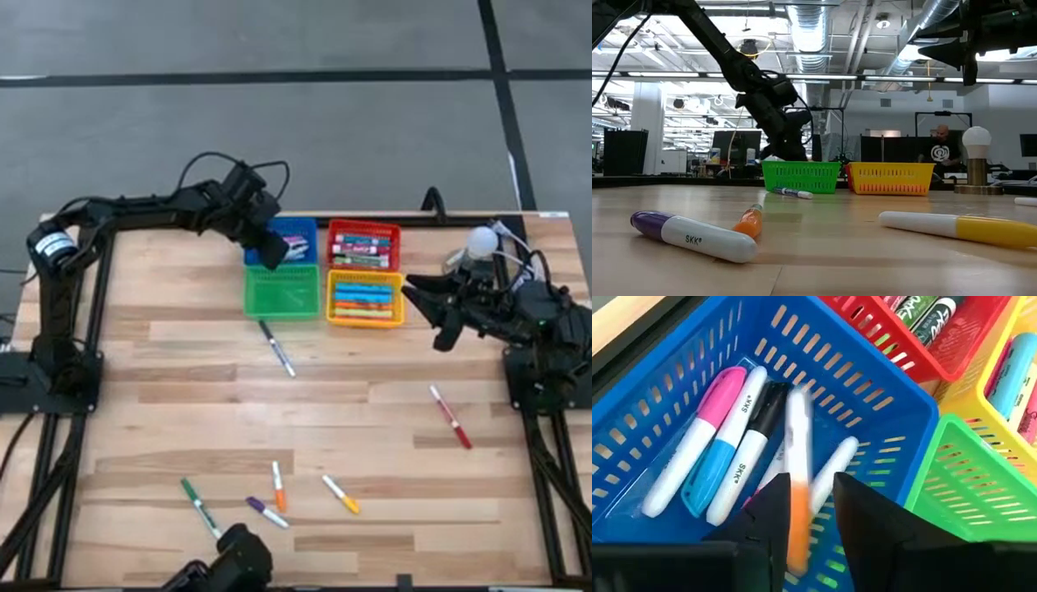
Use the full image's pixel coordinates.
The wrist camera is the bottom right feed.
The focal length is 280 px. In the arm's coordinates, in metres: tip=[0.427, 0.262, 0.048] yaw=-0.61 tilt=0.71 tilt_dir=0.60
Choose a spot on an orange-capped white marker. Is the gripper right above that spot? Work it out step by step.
Orange-capped white marker: at (797, 483)
Going straight down, the gripper lands at: (797, 492)
Offset right in the picture ~ 0.001 m
Offset up in the picture ~ 0.004 m
Picture right, in the arm's axes = (cos(yaw), sin(yaw)) = (cos(-0.61), sin(-0.61)) = (0.820, -0.573)
Picture up, in the arm's axes = (-sin(yaw), cos(yaw)) = (0.573, 0.820)
Move = offset right * picture right + offset up * picture up = 0.001 * (0.820, -0.573) + 0.004 * (0.573, 0.820) = (0.003, 0.003) m
New position = tip + move = (0.427, 0.262) + (0.003, 0.003) = (0.430, 0.265) m
Length of the move = sqrt(0.003**2 + 0.003**2) = 0.004 m
Lined up (within 0.02 m)? 0.004 < 0.02, so yes
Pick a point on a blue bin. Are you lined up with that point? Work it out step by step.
Blue bin: at (638, 421)
Going straight down, the gripper lands at: (797, 492)
Offset right in the picture ~ -0.069 m
Offset up in the picture ~ 0.025 m
Picture right, in the arm's axes = (cos(yaw), sin(yaw)) = (cos(-0.61), sin(-0.61)) = (0.820, -0.573)
Picture up, in the arm's axes = (-sin(yaw), cos(yaw)) = (0.573, 0.820)
Move = offset right * picture right + offset up * picture up = -0.069 * (0.820, -0.573) + 0.025 * (0.573, 0.820) = (-0.042, 0.060) m
New position = tip + move = (0.427, 0.262) + (-0.042, 0.060) = (0.385, 0.322) m
Length of the move = sqrt((-0.042)**2 + 0.060**2) = 0.073 m
Lined up (within 0.02 m)? 0.073 >= 0.02, so no
